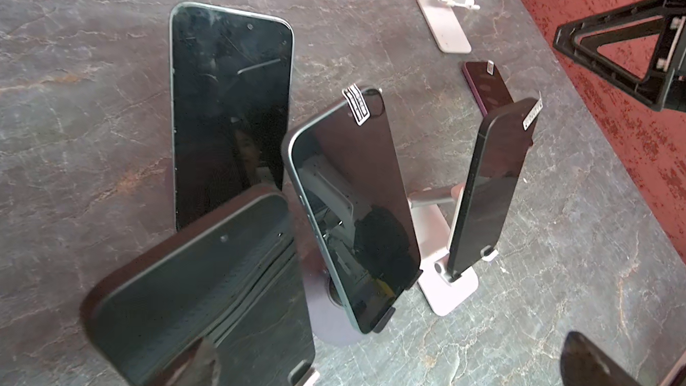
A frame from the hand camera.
How far in front of the end effector tip, along its axis, is the phone at 354,213? Use cm. Round it.
=> Roughly 11 cm ahead of the tips.
how far left or right do the fingers have to go to be in line with the phone at 354,213
Use cm. Round it.
=> 2 cm to the left, approximately.
